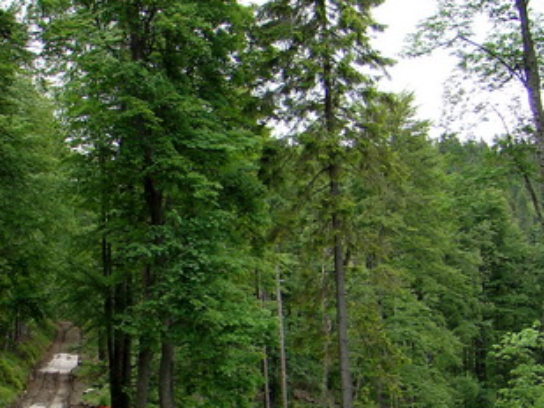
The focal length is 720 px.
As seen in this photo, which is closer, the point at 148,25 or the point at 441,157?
the point at 148,25

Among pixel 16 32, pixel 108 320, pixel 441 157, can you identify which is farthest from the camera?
pixel 441 157

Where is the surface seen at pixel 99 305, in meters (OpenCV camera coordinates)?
(-5.69, 3.31, 23.17)

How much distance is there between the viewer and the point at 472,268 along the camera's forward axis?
42.8 meters

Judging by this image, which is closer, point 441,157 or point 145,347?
point 145,347

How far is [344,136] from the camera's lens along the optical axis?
18.8 m

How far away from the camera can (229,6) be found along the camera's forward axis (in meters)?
19.7

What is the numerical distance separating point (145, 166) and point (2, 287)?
29.5ft

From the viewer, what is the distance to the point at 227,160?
18778 millimetres

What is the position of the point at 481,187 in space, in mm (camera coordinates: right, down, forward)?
(4628, -276, 17898)

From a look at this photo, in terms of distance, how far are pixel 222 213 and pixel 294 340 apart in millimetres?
10344

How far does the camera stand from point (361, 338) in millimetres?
27684

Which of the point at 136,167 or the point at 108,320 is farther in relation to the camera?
the point at 108,320

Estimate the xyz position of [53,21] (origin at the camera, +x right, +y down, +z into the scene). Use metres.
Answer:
(-5.01, -4.15, 16.59)

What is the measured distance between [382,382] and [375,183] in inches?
458

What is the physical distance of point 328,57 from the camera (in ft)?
61.2

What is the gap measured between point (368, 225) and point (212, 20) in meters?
11.2

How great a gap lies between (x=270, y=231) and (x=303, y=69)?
14.4 ft

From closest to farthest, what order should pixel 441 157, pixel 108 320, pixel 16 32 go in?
pixel 16 32 < pixel 108 320 < pixel 441 157

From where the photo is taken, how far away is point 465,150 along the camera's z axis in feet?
115

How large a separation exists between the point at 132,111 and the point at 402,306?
59.4ft

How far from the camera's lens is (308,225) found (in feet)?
68.8

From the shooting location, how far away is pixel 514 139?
17.2m
